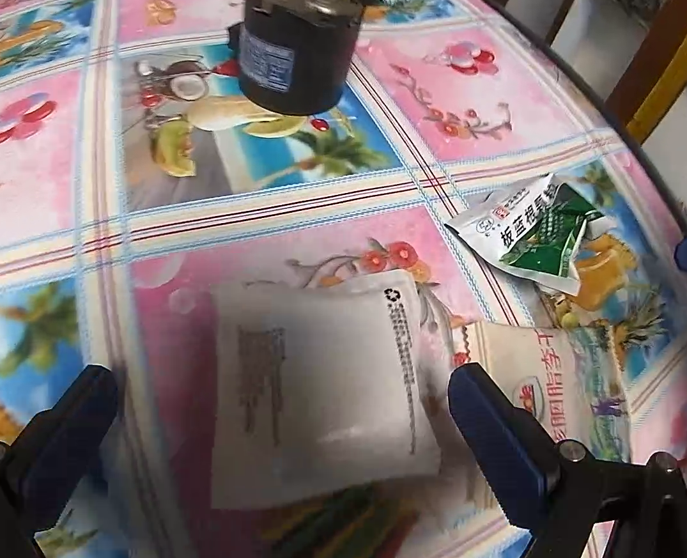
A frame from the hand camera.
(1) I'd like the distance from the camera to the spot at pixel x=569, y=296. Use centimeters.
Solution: 17.3 centimeters
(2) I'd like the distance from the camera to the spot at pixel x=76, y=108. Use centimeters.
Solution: 15.7 centimeters
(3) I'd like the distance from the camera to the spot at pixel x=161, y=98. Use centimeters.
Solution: 17.2 centimeters
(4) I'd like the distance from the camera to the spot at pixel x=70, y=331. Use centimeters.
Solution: 11.2 centimeters
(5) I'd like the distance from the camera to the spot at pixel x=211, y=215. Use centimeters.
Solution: 14.7 centimeters
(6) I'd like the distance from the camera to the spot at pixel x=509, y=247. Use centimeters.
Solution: 17.0 centimeters
